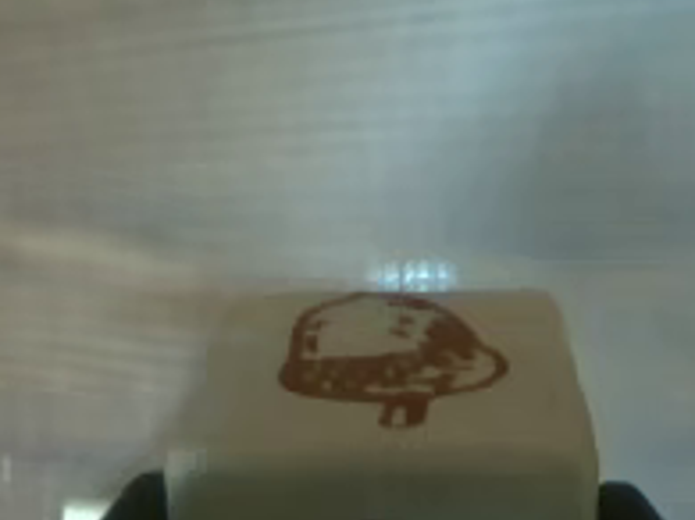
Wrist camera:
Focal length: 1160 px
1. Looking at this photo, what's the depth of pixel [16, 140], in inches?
around 15.8 inches
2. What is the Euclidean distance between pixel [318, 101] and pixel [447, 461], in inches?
around 11.9 inches
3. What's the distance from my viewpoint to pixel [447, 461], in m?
around 0.083 meters
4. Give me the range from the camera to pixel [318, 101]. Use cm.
around 37.8 centimeters
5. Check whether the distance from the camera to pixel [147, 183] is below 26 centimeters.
nope
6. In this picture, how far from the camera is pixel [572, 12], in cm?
around 35.7 centimeters
